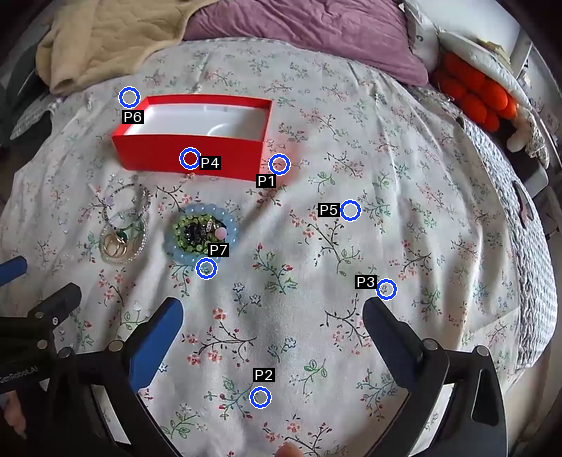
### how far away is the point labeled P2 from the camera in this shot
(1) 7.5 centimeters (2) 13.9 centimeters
2

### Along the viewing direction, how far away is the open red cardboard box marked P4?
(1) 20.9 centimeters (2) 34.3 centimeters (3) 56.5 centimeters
1

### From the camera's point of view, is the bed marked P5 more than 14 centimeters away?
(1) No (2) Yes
2

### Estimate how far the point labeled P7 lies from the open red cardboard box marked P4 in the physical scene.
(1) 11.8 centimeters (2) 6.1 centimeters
1

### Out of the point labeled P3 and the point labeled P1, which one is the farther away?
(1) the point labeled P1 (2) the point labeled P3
1

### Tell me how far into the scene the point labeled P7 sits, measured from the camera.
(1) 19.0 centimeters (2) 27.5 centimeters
1

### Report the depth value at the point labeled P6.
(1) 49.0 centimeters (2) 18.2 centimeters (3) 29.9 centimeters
3

